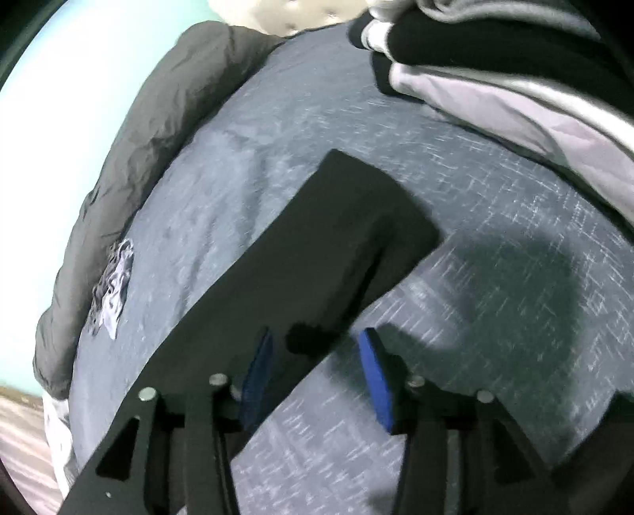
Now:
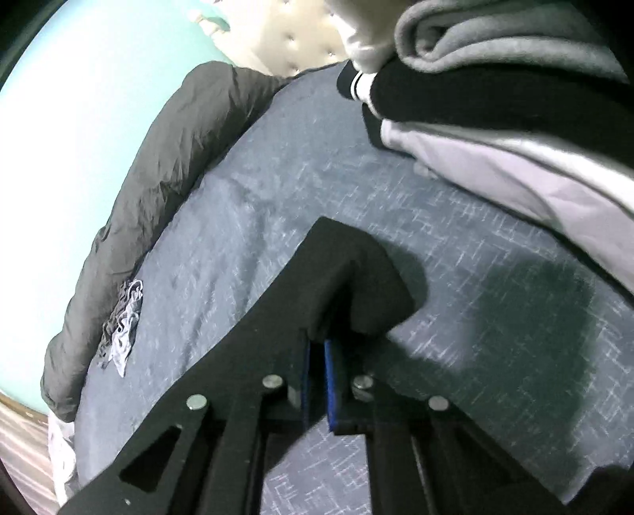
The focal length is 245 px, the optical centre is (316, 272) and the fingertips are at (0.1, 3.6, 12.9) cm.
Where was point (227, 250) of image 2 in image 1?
[225, 192]
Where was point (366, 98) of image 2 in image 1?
[380, 45]
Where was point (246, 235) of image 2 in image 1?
[246, 176]
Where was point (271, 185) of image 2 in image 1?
[272, 131]
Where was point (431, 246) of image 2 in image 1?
[442, 174]
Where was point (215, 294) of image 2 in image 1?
[214, 235]
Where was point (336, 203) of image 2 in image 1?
[343, 139]
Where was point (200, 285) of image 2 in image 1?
[197, 229]
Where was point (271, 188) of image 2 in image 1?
[272, 133]
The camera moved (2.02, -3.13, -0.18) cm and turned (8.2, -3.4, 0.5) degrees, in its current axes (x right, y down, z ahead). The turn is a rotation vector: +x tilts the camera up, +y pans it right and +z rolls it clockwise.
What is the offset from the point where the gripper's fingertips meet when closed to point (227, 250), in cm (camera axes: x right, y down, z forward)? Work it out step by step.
In image 1: (225, 192)
Lens distortion: too large to triangulate
Estimated depth ≈ 32.2 cm
Right of the camera ≈ -12.4 cm
Down from the camera ≈ -3.0 cm
Offset = (right, down, depth) − fingertips = (-12.4, -3.0, 32.2) − (0.1, 3.6, 12.9) = (-12.5, -6.6, 19.3) cm
Between the fingers? no
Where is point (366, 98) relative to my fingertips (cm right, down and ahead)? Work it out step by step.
In image 1: (380, 45)
Lens distortion: too large to triangulate
Estimated depth ≈ 16.7 cm
Right of the camera ≈ 4.2 cm
Down from the camera ≈ -14.8 cm
Offset = (right, down, depth) − fingertips = (4.2, -14.8, 16.7) − (0.1, 3.6, 12.9) = (4.1, -18.4, 3.8) cm
Between the fingers? no
